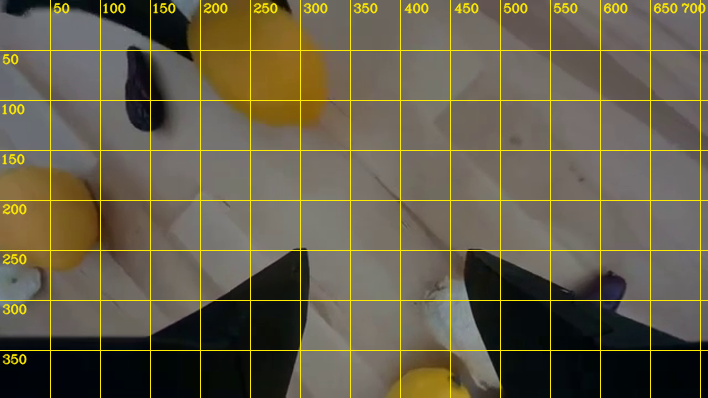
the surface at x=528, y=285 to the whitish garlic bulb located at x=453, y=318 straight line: 11.9 cm.
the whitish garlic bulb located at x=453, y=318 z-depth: 19.1 cm.
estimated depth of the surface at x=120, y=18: 15.2 cm.
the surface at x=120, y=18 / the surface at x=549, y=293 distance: 18.7 cm.
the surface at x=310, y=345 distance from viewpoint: 24.1 cm.
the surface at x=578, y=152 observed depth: 20.3 cm.
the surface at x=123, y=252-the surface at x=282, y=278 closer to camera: The surface at x=282, y=278.
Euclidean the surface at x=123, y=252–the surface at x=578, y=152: 31.5 cm.
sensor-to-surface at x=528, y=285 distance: 8.0 cm.
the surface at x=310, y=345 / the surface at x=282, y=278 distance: 17.8 cm.
